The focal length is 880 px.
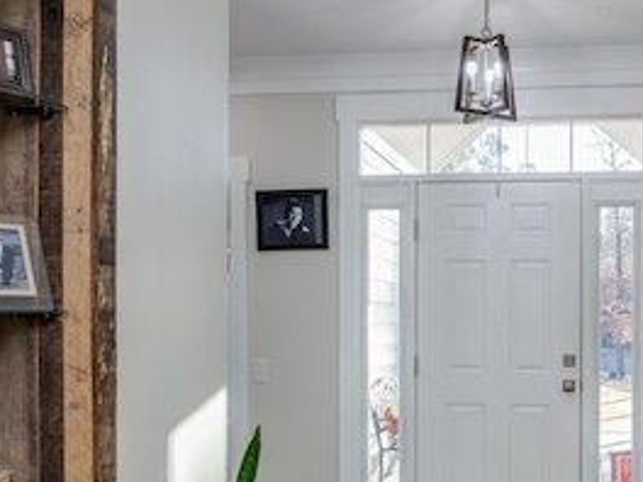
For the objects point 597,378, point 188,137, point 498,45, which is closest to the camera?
point 188,137

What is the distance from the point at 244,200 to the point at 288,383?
3.31 feet

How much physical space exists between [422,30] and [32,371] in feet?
9.52

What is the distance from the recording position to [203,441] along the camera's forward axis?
90.8 inches

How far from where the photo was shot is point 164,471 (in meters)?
2.11

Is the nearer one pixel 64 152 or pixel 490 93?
pixel 64 152

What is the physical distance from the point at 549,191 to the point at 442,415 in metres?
1.30

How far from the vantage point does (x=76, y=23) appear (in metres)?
1.92

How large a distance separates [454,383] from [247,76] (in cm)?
197

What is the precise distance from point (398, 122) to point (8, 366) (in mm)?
3164

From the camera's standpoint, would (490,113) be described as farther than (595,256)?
No

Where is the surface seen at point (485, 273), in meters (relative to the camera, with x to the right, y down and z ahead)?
(0.86, 0.17, 4.53)

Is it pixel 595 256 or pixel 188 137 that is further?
pixel 595 256

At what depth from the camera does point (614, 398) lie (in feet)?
14.2

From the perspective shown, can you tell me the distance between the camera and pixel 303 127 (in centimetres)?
485

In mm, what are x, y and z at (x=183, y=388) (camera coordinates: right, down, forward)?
(-335, 370, 2231)

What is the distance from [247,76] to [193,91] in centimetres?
260

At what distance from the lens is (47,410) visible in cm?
185

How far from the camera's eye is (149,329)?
2.09 meters

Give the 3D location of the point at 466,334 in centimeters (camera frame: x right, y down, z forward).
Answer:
(76, 49, 453)

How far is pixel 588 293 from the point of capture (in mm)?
4384

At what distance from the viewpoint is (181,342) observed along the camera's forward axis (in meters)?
2.24

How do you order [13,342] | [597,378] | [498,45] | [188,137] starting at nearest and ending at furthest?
[13,342] < [188,137] < [498,45] < [597,378]
